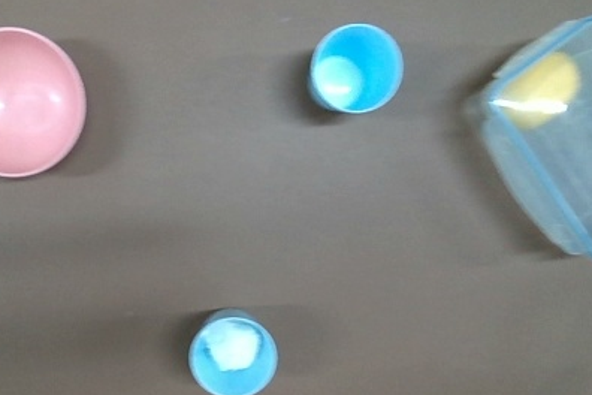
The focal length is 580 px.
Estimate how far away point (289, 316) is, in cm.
60.8
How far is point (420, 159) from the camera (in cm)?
59.0
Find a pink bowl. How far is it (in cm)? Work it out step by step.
Position in the image: (9, 98)
Edge pixels: (10, 27), (10, 175)
Span in the image = 175 − 27 = 148 px
Physical span ≈ 13.6 cm
Depth = focal length × physical span / span in the image = 580 × 13.6 / 148 = 53.3 cm
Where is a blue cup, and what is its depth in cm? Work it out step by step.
Position in the image: (358, 60)
Edge pixels: (355, 24), (355, 112)
Span in the image = 112 − 24 = 88 px
Physical span ≈ 8.5 cm
Depth = focal length × physical span / span in the image = 580 × 8.5 / 88 = 56.0 cm
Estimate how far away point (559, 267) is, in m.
0.602
